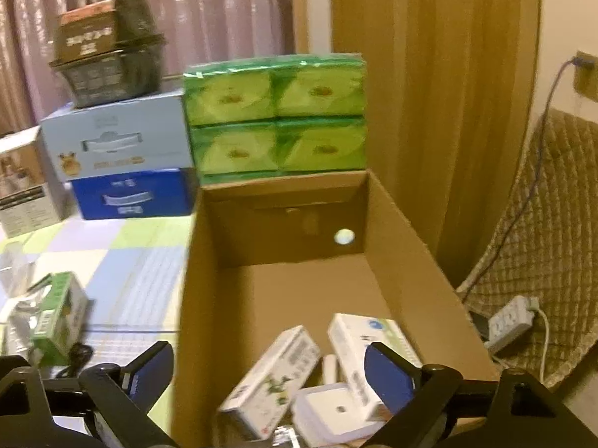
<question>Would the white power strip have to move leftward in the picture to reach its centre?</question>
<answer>yes</answer>
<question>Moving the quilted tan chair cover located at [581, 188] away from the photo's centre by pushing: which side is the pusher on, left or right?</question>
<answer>left</answer>
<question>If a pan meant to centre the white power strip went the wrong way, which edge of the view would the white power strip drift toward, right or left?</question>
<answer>right</answer>
